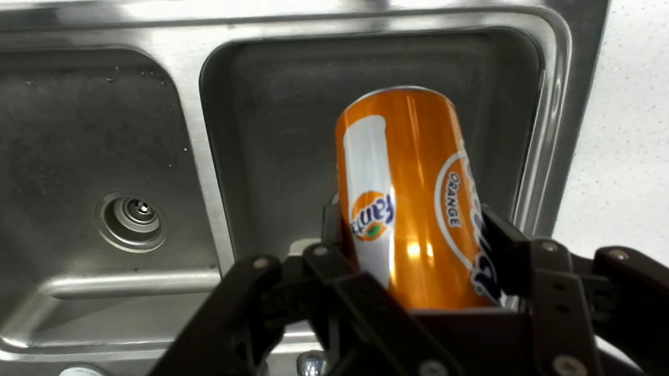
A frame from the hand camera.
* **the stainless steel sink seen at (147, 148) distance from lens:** 0.559 meters
